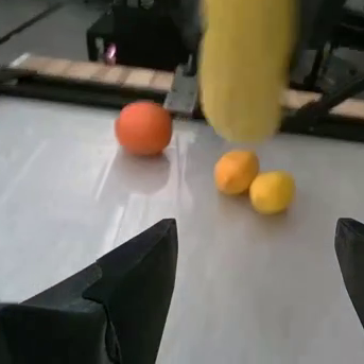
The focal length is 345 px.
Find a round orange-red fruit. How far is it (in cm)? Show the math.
Position in the image: (143, 127)
Opposite edges: (114, 128), (171, 128)
Apparent span = 171 - 114 = 57 px
True span ≈ 7.5 cm
Depth = focal length × true span / apparent span = 345 × 7.5 / 57 = 45.4 cm
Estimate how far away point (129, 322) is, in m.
0.068
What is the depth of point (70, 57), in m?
2.759
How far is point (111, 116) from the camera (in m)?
0.555
